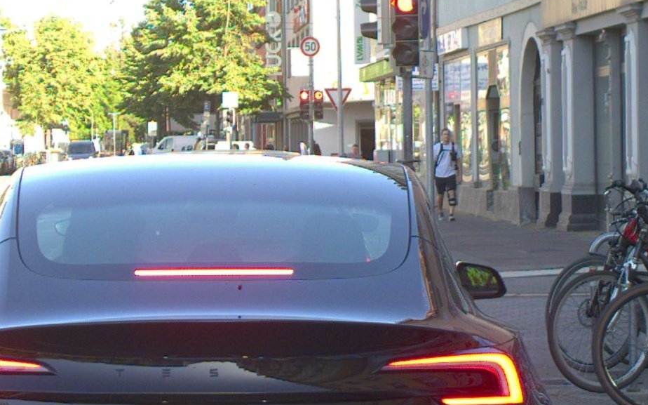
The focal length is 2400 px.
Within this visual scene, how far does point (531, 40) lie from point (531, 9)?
1.83ft

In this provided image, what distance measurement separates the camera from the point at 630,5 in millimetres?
34294

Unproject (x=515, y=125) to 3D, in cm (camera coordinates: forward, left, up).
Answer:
(4894, -388, 156)

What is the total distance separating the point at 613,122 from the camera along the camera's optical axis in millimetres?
37507

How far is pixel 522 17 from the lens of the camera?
4504 centimetres

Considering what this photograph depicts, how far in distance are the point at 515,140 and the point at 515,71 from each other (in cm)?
153

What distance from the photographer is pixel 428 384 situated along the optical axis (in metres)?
5.89

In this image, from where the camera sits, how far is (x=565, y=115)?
39.5 metres

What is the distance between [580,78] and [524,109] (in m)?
9.85

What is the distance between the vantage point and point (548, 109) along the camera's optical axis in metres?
43.2

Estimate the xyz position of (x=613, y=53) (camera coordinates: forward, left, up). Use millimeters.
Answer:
(37456, -4476, 2294)

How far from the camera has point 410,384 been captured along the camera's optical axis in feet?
19.3

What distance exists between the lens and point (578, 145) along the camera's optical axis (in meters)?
39.2

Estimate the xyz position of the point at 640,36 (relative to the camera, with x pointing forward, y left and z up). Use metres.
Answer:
(35.30, -4.62, 2.40)

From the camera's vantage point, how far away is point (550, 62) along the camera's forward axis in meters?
42.8
